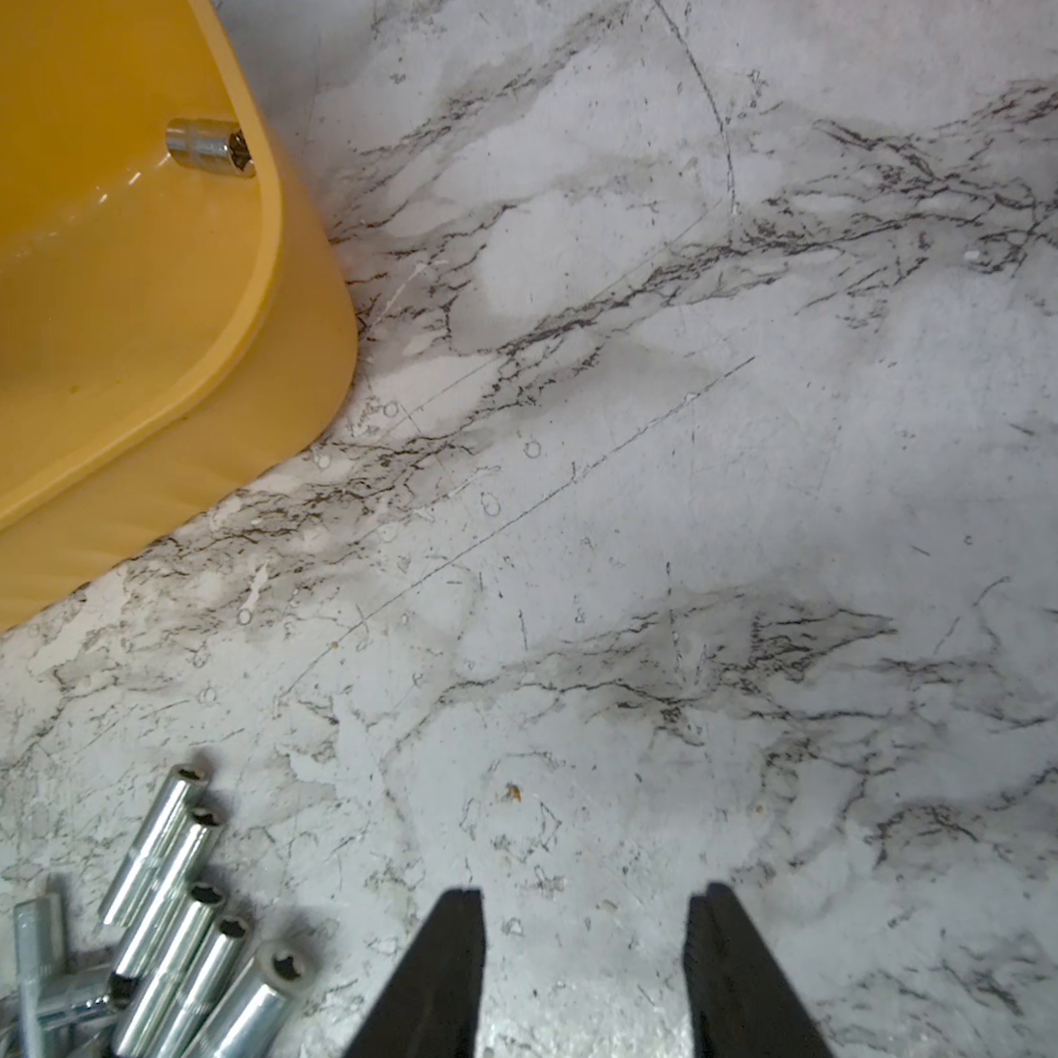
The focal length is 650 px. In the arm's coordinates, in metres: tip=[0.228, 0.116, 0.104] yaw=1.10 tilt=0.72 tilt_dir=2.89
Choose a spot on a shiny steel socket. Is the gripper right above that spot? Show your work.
Shiny steel socket: at (186, 781)
Where the gripper would land: (650, 834)
Error right in the image ≈ -0.147 m
Error up in the image ≈ 0.011 m
Image right, in the arm's axes = (cos(yaw), sin(yaw)) = (cos(1.10), sin(1.10)) = (0.454, 0.891)
Image up, in the arm's axes = (-sin(yaw), cos(yaw)) = (-0.891, 0.454)
Move = error right * image right + error up * image up = -0.147 * (0.454, 0.891) + 0.011 * (-0.891, 0.454) = (-0.077, -0.126) m
New position = tip + move = (0.228, 0.116) + (-0.077, -0.126) = (0.151, -0.010) m
Length of the move = sqrt((-0.077)^2 + (-0.126)^2) = 0.148 m
Lined up (within 0.02 m)? 0.148 >= 0.02, so no
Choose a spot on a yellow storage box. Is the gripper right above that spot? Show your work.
Yellow storage box: at (19, 331)
Where the gripper would land: (650, 834)
Error right in the image ≈ -0.247 m
Error up in the image ≈ 0.168 m
Image right, in the arm's axes = (cos(yaw), sin(yaw)) = (cos(1.10), sin(1.10)) = (0.454, 0.891)
Image up, in the arm's axes = (-sin(yaw), cos(yaw)) = (-0.891, 0.454)
Move = error right * image right + error up * image up = -0.247 * (0.454, 0.891) + 0.168 * (-0.891, 0.454) = (-0.262, -0.144) m
New position = tip + move = (0.228, 0.116) + (-0.262, -0.144) = (-0.034, -0.028) m
Length of the move = sqrt((-0.262)^2 + (-0.144)^2) = 0.299 m
Lined up (within 0.02 m)? 0.299 >= 0.02, so no
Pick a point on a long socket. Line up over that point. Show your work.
Long socket: at (212, 970)
Where the gripper would land: (650, 834)
Error right in the image ≈ -0.130 m
Error up in the image ≈ -0.039 m
Image right, in the arm's axes = (cos(yaw), sin(yaw)) = (cos(1.10), sin(1.10)) = (0.454, 0.891)
Image up, in the arm's axes = (-sin(yaw), cos(yaw)) = (-0.891, 0.454)
Move = error right * image right + error up * image up = -0.130 * (0.454, 0.891) + (-0.039) * (-0.891, 0.454) = (-0.024, -0.134) m
New position = tip + move = (0.228, 0.116) + (-0.024, -0.134) = (0.204, -0.018) m
Length of the move = sqrt((-0.024)^2 + (-0.134)^2) = 0.136 m
Lined up before moving (within 0.02 m)? 0.136 >= 0.02, so no
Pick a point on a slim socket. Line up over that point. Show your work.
Slim socket: at (153, 1002)
Where the gripper would land: (650, 834)
Error right in the image ≈ -0.148 m
Error up in the image ≈ -0.048 m
Image right, in the arm's axes = (cos(yaw), sin(yaw)) = (cos(1.10), sin(1.10)) = (0.454, 0.891)
Image up, in the arm's axes = (-sin(yaw), cos(yaw)) = (-0.891, 0.454)
Move = error right * image right + error up * image up = -0.148 * (0.454, 0.891) + (-0.048) * (-0.891, 0.454) = (-0.024, -0.154) m
New position = tip + move = (0.228, 0.116) + (-0.024, -0.154) = (0.204, -0.038) m
Length of the move = sqrt((-0.024)^2 + (-0.154)^2) = 0.156 m
Lined up before moving (within 0.02 m)? 0.156 >= 0.02, so no
